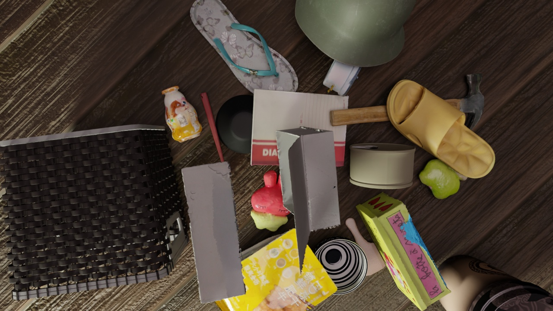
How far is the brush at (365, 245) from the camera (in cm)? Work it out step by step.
Opposite edges: (351, 217), (374, 273)
Actual span parallel to the image plane ≈ 13.4 cm
Span in the image = √((374 − 351)² + (273 − 217)²) = 61 px
Focal length ≈ 400 px
Distance from the camera = focal length × actual span / span in the image = 400 × 13.4 / 61 = 87.9 cm
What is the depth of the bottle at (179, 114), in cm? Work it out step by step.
Opposite edges: (169, 87), (190, 139)
Actual span parallel to the image plane ≈ 11.2 cm
Span in the image = √((190 − 169)² + (139 − 87)²) = 56 px
Distance from the camera = focal length × actual span / span in the image = 400 × 11.2 / 56 = 80.0 cm
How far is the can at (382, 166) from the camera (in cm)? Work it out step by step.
Opposite edges: (349, 166), (413, 166)
Actual span parallel to the image plane ≈ 12.9 cm
Span in the image = 413 − 349 = 64 px
Distance from the camera = focal length × actual span / span in the image = 400 × 12.9 / 64 = 80.6 cm
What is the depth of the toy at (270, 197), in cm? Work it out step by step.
Opposite edges: (264, 174), (280, 227)
Actual span parallel to the image plane ≈ 11.7 cm
Span in the image = √((280 − 264)² + (227 − 174)²) = 55 px
Distance from the camera = focal length × actual span / span in the image = 400 × 11.7 / 55 = 85.1 cm
